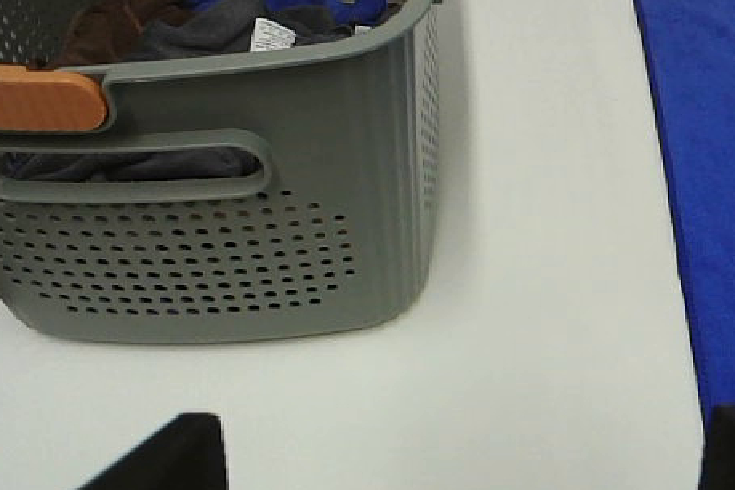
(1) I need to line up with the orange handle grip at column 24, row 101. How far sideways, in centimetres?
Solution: left: 15.2 cm
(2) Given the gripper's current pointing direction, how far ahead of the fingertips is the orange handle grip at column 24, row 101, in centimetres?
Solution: 18.6 cm
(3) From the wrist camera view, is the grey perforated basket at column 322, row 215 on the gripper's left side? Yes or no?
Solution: yes
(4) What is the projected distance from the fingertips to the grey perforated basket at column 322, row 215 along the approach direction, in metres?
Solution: 0.240 m
